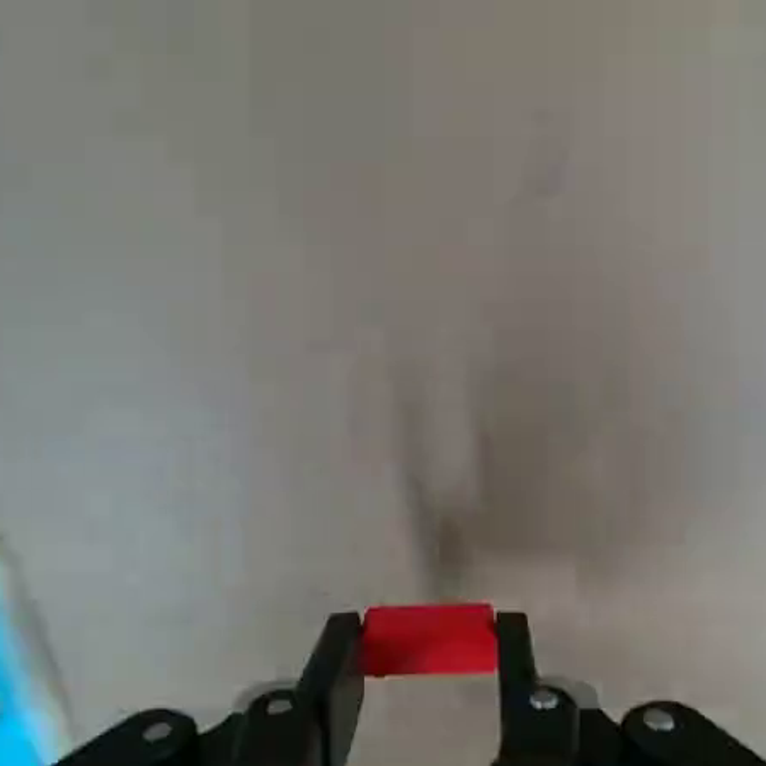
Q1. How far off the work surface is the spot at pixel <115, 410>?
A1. 0.0 centimetres

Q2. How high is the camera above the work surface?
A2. 16.6 centimetres

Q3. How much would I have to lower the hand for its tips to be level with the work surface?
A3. 3.0 centimetres

